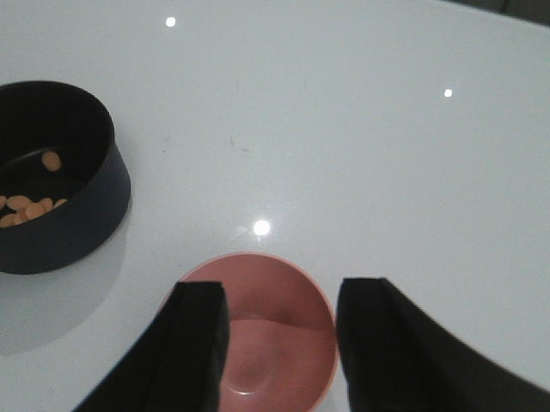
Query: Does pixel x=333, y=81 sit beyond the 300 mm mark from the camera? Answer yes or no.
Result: Yes
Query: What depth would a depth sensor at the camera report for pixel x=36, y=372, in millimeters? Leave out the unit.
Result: 342
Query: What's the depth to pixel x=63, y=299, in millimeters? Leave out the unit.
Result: 377
